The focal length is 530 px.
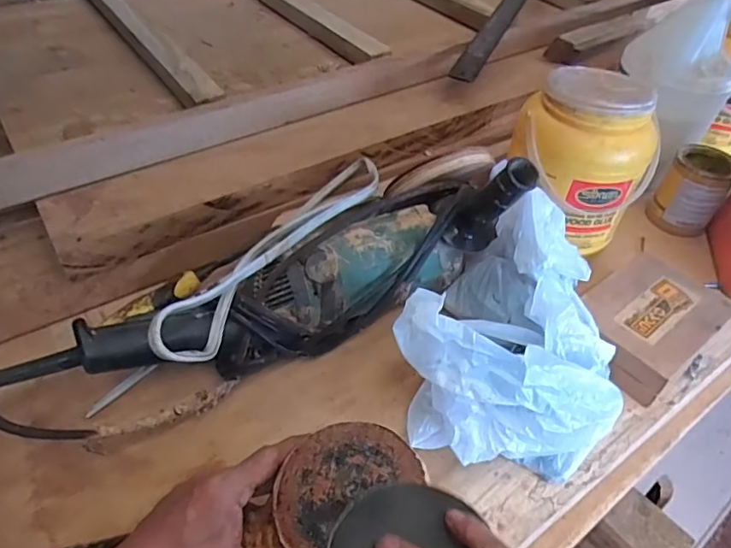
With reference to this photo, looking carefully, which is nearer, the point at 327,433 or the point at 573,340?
the point at 327,433

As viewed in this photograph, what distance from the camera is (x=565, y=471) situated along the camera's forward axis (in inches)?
19.63

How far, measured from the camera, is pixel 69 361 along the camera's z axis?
0.458 m

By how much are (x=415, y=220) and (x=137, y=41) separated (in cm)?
56.6

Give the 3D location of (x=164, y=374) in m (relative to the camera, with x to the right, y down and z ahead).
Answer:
(-0.207, 0.104, 0.546)

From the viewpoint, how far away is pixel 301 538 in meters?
0.355

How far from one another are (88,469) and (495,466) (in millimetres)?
373

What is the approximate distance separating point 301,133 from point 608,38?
0.601m

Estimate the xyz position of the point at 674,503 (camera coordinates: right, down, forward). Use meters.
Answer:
(0.746, 0.553, 1.283)

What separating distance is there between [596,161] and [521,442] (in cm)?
31.5

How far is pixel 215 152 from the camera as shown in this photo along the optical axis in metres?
0.647

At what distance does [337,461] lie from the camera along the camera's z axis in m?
0.390

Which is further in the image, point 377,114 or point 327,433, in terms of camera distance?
point 377,114

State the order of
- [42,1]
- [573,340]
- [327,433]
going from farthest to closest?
[42,1] > [573,340] > [327,433]

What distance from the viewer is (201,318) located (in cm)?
50.1

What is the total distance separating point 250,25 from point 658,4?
2.458ft

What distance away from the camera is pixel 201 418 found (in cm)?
51.2

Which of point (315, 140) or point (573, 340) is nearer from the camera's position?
point (573, 340)

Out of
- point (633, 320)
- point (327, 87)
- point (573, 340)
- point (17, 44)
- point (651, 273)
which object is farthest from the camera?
point (17, 44)

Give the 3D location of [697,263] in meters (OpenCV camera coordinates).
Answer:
(0.449, -0.014, 0.714)

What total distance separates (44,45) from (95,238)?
513 mm

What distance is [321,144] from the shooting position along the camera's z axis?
2.257 feet

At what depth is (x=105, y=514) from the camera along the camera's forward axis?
0.467 meters
